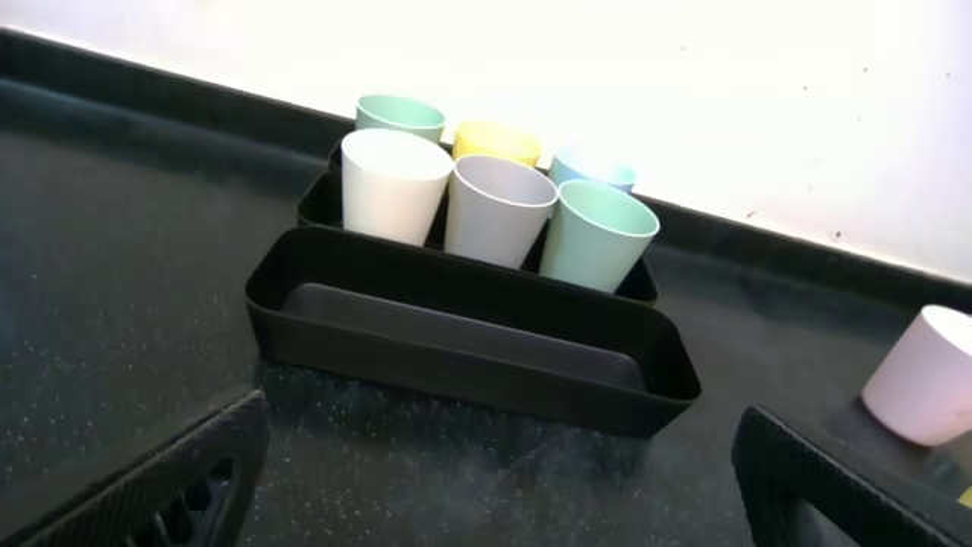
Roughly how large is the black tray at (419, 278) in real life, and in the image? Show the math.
True size ≈ 27.4 cm
Edge pixels: (248, 282), (695, 379)
Size in pixels = √((695 - 248)² + (379 - 282)²) = 457 px
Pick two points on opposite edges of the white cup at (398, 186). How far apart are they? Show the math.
True size ≈ 6.9 cm
Edge pixels: (343, 173), (440, 196)
Size in pixels = √((440 - 343)² + (196 - 173)²) = 100 px
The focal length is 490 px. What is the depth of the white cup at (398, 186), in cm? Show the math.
Depth = focal length · true size / size in pixels = 490 · 6.9 / 100 = 33.8 cm
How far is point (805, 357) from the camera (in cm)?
44.0
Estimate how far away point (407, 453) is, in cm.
25.8
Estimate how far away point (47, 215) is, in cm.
33.5
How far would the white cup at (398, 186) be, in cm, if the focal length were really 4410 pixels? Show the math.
Depth = focal length · true size / size in pixels = 4410 · 6.9 / 100 = 304.3 cm
